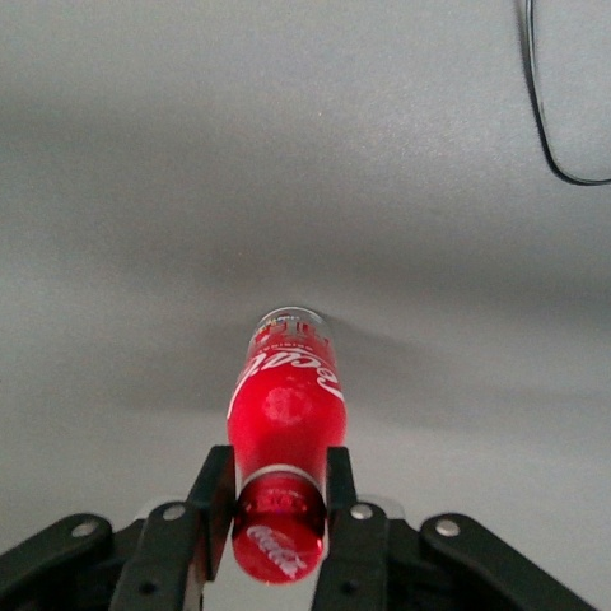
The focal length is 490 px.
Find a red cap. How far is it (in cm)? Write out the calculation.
Location: (278, 533)
Edges: (274, 583), (282, 472)
Size in the image = sqrt((282 - 274)**2 + (583 - 472)**2) = 111 px
True size ~ 3.0 cm
Depth = focal length * true size / size in the image = 490 * 3.0 / 111 = 13.2 cm
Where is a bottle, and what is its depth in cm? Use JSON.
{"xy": [287, 410], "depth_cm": 17.3}
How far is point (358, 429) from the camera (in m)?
0.325
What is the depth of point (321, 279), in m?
0.307
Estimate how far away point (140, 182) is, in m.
0.298
